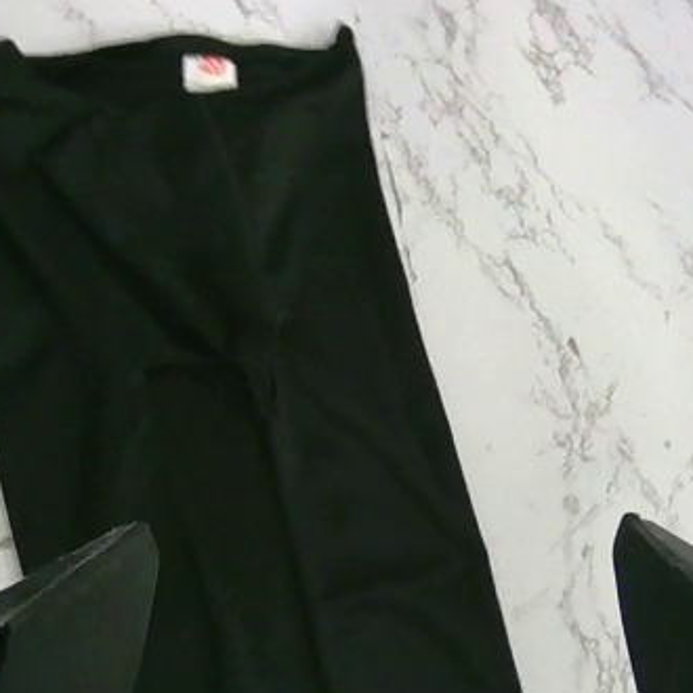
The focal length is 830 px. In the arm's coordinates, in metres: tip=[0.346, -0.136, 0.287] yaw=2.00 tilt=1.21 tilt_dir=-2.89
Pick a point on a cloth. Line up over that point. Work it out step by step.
Cloth: pixel (202, 368)
Where the gripper would land: (140, 634)
Offset right in the image ≈ 0.020 m
Offset up in the image ≈ 0.134 m
Image right, in the arm's axes = (cos(yaw), sin(yaw)) = (cos(2.00), sin(2.00)) = (-0.416, 0.909)
Image up, in the arm's axes = (-sin(yaw), cos(yaw)) = (-0.909, -0.416)
Move = offset right × image right + offset up × image up = 0.020 × (-0.416, 0.909) + 0.134 × (-0.909, -0.416) = (-0.130, -0.038) m
New position = tip + move = (0.346, -0.136) + (-0.130, -0.038) = (0.216, -0.174) m
Distance to move = √((-0.130)² + (-0.038)²) = 0.135 m
Lined up to begin with (within 0.02 m)? 0.135 ≥ 0.02, so no
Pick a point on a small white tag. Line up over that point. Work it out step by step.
Small white tag: pixel (206, 74)
Where the gripper would land: (140, 634)
Offset right in the image ≈ 0.008 m
Offset up in the image ≈ 0.309 m
Image right, in the arm's axes = (cos(yaw), sin(yaw)) = (cos(2.00), sin(2.00)) = (-0.416, 0.909)
Image up, in the arm's axes = (-sin(yaw), cos(yaw)) = (-0.909, -0.416)
Move = offset right × image right + offset up × image up = 0.008 × (-0.416, 0.909) + 0.309 × (-0.909, -0.416) = (-0.284, -0.121) m
New position = tip + move = (0.346, -0.136) + (-0.284, -0.121) = (0.062, -0.257) m
Distance to move = √((-0.284)² + (-0.121)²) = 0.309 m
Lined up to begin with (within 0.02 m)? 0.309 ≥ 0.02, so no
